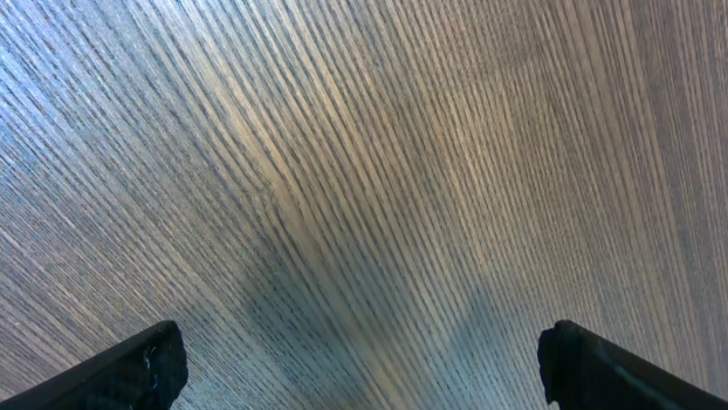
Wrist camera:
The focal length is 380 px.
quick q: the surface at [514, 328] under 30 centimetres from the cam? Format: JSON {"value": true}
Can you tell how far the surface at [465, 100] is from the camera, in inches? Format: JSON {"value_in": 4.7}
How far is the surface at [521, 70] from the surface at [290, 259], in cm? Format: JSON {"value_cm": 9.5}
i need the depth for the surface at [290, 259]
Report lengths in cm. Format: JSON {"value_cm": 12.3}
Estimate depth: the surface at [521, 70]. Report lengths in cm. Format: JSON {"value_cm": 12.0}
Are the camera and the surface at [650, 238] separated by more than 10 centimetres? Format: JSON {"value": true}
